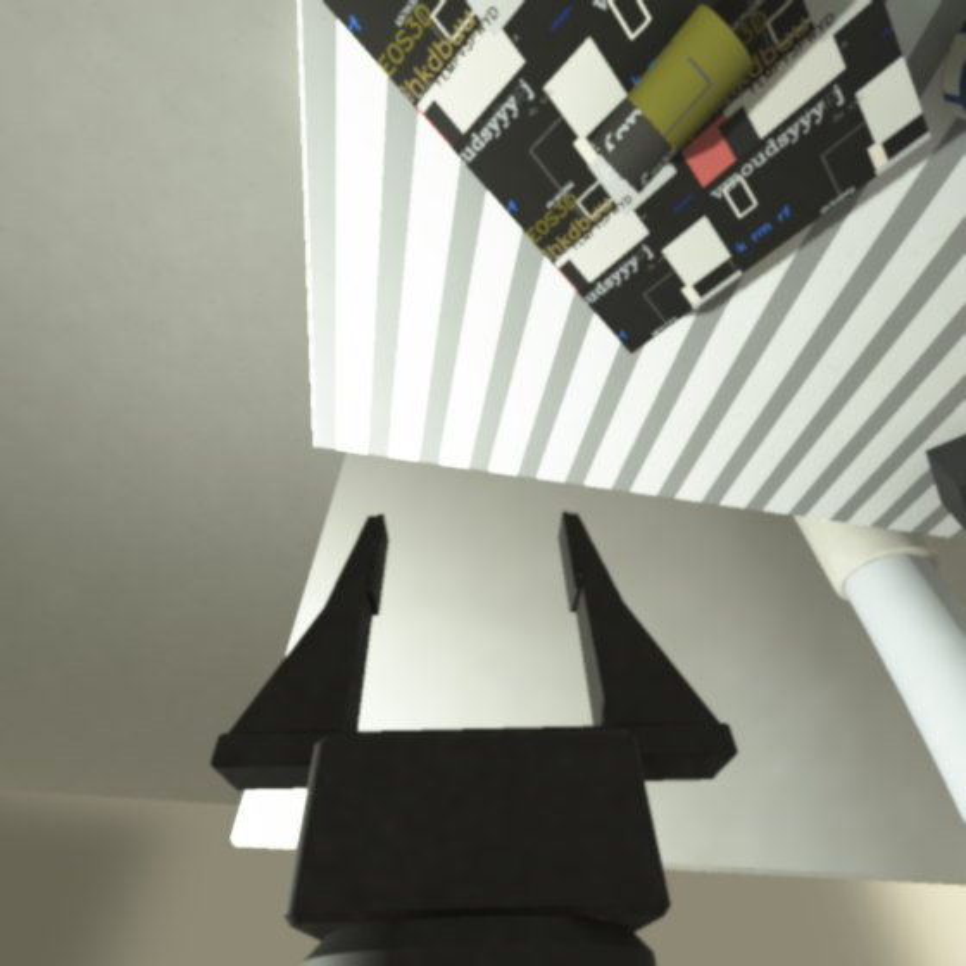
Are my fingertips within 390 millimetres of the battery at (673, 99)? Yep.
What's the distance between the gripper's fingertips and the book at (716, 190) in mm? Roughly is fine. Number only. 238
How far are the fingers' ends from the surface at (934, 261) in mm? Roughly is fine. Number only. 369
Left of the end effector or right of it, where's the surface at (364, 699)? left
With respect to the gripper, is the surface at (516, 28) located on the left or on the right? right
